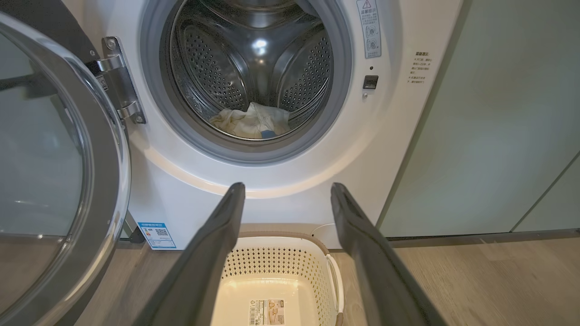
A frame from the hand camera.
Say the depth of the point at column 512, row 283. Approximately 575 mm.
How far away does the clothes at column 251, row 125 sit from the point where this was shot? Approximately 584 mm.
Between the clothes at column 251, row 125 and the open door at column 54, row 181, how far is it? Approximately 396 mm.
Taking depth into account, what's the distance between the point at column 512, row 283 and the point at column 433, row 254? Approximately 213 mm.
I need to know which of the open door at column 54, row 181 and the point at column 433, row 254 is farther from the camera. The point at column 433, row 254.
